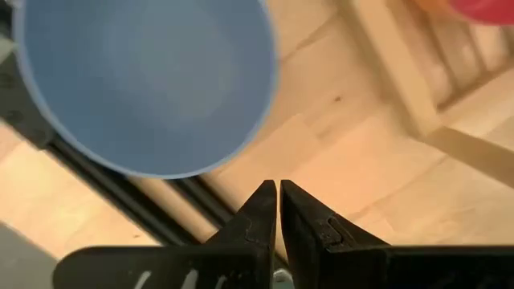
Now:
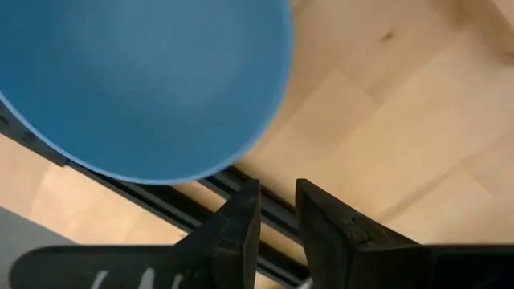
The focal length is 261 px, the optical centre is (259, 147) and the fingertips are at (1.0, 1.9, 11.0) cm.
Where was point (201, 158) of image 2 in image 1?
[186, 161]
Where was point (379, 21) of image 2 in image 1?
[333, 85]
